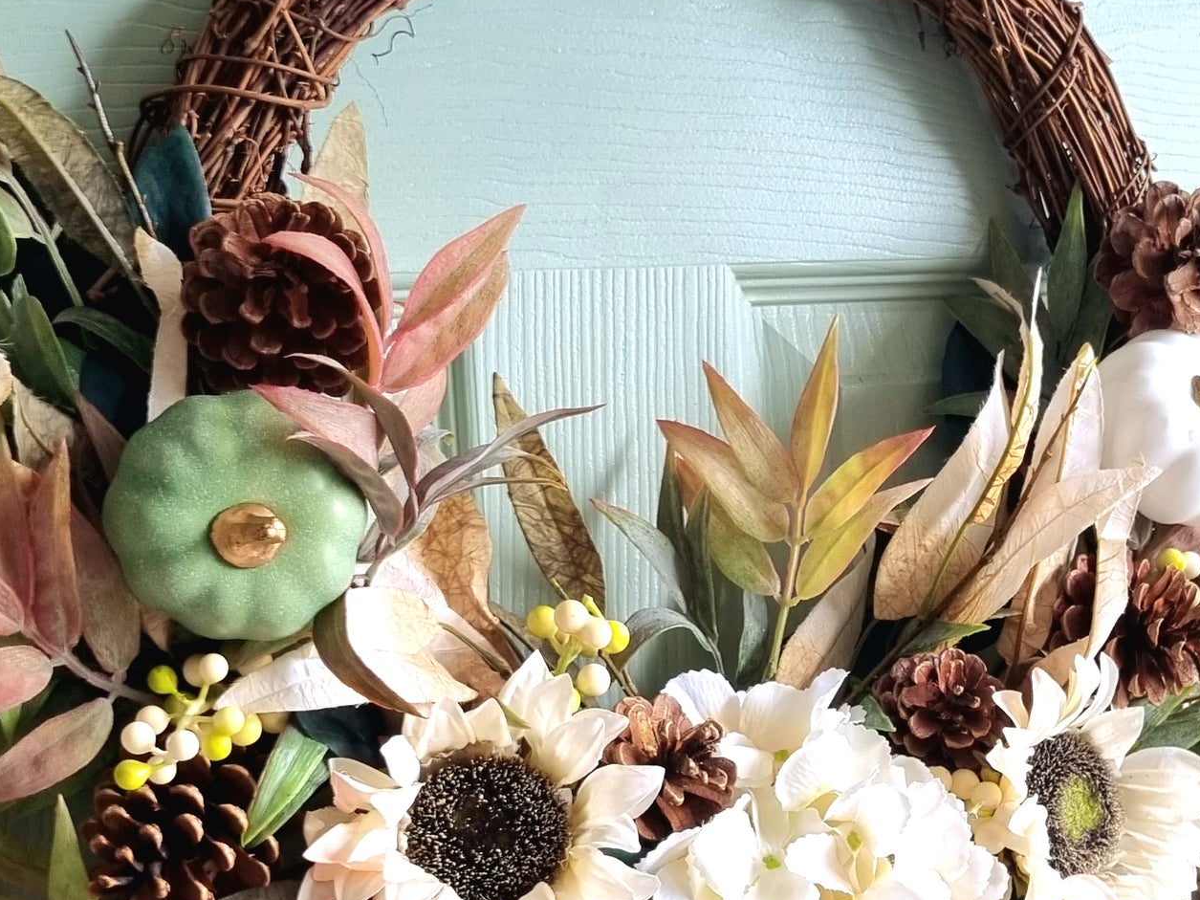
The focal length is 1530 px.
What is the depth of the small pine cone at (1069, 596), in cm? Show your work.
Edge pixels: (1087, 552), (1066, 645)
Actual span ≈ 3.9 cm
Span in the image = √((1087 − 1066)² + (645 − 552)²) = 95 px
Depth = focal length × actual span ÷ span in the image = 1530 × 3.9 ÷ 95 = 62.8 cm
